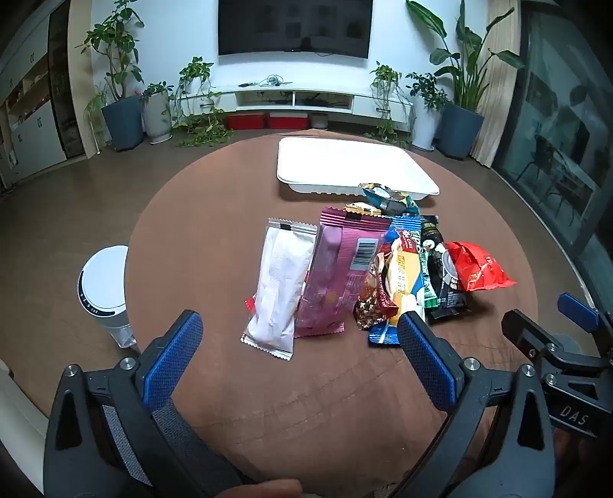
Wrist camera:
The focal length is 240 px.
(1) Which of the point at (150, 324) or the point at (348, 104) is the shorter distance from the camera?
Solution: Should be the point at (150, 324).
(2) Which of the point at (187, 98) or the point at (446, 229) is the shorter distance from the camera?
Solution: Should be the point at (446, 229).
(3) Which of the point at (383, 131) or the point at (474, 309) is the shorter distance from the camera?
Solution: Should be the point at (474, 309).
